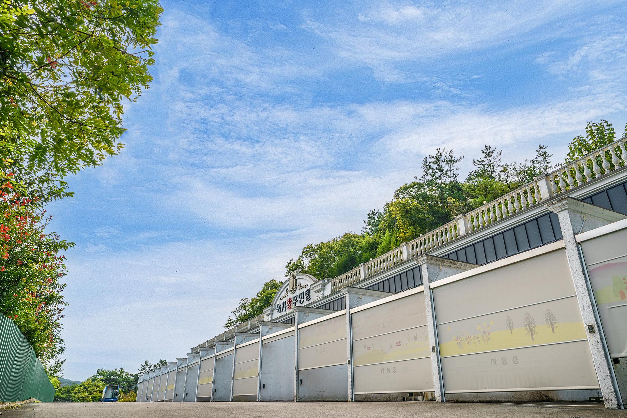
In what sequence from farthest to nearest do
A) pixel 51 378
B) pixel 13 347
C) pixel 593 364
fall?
pixel 51 378 > pixel 13 347 > pixel 593 364

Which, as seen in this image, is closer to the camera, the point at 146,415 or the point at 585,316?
the point at 585,316

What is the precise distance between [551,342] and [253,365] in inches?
708

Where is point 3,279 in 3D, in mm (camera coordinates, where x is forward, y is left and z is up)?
(12642, 10000, -2285)

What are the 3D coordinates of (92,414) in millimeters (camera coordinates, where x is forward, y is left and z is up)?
(9736, 5548, -5157)

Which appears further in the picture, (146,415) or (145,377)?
(145,377)

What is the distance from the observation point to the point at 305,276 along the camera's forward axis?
97.4ft

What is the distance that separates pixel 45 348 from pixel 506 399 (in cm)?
3141

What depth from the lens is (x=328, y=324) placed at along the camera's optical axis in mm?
16412

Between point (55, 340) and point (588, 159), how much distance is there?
35.8m

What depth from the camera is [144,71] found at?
6.66 m

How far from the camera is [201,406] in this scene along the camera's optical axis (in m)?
13.2

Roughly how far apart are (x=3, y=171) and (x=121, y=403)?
1413cm

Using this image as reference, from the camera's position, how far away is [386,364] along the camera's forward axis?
1294 cm

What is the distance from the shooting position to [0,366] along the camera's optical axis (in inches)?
528

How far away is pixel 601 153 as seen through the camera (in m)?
13.0

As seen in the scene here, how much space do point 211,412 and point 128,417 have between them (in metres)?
1.88

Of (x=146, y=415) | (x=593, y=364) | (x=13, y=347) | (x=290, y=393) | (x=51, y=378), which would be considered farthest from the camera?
(x=51, y=378)

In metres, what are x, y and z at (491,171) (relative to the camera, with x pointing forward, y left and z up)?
(46.69, -21.72, 4.54)

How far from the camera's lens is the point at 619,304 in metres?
7.17

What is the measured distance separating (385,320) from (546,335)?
5.60 metres

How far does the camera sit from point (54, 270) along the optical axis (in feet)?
44.8

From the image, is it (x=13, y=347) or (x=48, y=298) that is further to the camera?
(x=48, y=298)
